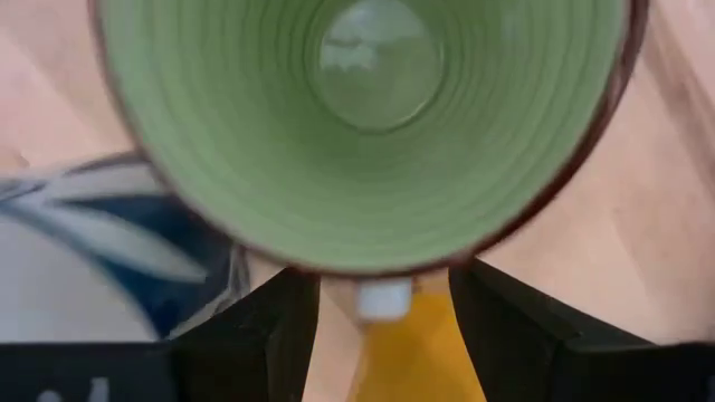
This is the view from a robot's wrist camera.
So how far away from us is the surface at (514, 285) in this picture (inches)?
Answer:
The depth is 3.2 inches.
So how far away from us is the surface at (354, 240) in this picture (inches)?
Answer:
The depth is 2.8 inches.
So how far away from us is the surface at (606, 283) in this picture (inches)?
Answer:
The depth is 6.9 inches.
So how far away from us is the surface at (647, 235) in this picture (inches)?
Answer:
The depth is 6.5 inches.
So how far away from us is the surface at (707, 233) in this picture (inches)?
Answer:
The depth is 6.3 inches.
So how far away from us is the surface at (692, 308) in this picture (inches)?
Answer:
The depth is 6.9 inches.
